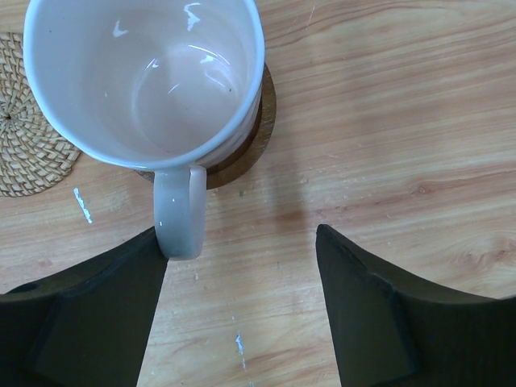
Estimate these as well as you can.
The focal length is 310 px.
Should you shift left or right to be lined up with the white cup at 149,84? Left
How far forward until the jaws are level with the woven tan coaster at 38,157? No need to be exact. 7 cm
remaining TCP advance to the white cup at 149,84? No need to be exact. 10 cm
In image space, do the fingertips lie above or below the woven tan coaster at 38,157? Below
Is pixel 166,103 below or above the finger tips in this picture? Above
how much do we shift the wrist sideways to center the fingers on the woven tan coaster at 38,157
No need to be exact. Left 14 cm
